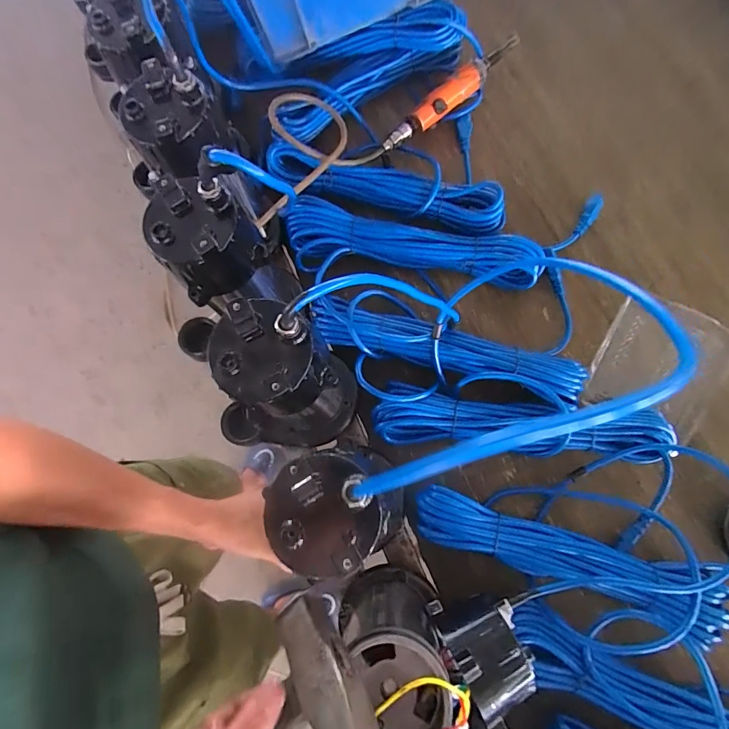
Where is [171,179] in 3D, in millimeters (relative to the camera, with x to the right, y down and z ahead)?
(-167, -161, 366)

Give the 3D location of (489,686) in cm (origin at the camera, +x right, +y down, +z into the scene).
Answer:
(10.7, 27.6, 36.2)

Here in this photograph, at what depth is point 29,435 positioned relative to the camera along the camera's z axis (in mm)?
352

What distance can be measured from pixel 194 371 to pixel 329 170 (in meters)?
1.01

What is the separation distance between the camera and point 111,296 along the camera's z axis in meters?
1.53

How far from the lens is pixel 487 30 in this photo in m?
0.93

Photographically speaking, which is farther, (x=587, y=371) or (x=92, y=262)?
(x=92, y=262)

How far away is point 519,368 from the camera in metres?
0.51

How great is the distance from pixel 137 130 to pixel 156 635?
0.48 m

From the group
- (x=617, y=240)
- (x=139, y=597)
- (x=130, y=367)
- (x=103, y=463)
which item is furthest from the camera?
(x=130, y=367)

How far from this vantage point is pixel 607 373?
0.55 meters

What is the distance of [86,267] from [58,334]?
0.882 feet

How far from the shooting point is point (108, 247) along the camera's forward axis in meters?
1.50

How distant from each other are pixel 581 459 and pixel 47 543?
0.56m

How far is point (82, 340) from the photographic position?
1.51m

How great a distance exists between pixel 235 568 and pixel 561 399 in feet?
4.04

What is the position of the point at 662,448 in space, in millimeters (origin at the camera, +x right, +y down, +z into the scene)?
(335, 94, 474)

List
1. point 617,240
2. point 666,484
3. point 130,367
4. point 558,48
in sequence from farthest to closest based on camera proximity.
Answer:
point 130,367
point 558,48
point 617,240
point 666,484

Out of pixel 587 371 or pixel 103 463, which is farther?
pixel 587 371

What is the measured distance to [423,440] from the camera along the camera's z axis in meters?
0.52

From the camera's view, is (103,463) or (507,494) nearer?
(103,463)

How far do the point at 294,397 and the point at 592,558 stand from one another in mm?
365

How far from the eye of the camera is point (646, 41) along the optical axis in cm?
78.5
